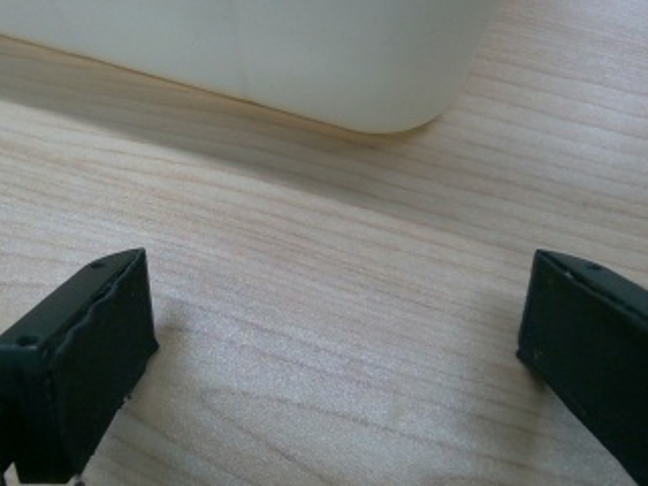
Of the spot at pixel (446,134) and the spot at pixel (217,233), the camera is farther from the spot at pixel (446,134).
The nearer to the camera, of the spot at pixel (21,229) and the spot at pixel (92,90), is the spot at pixel (21,229).
The camera sees the spot at pixel (163,102) at a depth of 0.132 m.
Seen from the camera, the spot at pixel (470,82) lies at a depth of 0.144 m.
The spot at pixel (158,144) has a depth from the camera of 0.124 m.
